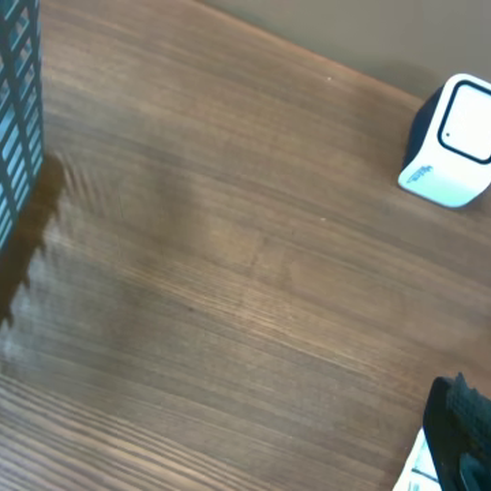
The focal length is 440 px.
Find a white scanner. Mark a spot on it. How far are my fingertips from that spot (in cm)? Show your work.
Where the fingertips would meet: at (201, 403), depth ≈ 9.5 cm
White scanner: at (464, 122), depth ≈ 48.6 cm
Ahead = object depth - fingertip depth = 48.6 - 9.5 = 39.1 cm
Right of the fingertips ≈ 28.8 cm
Down from the fingertips ≈ -17.2 cm
Distance = √(ahead² + right² + down²) = √(39.1² + 28.8² + (-17.2)²) = 51.5 cm
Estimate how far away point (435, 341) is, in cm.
47.1
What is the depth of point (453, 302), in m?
0.493
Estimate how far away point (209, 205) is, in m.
0.477
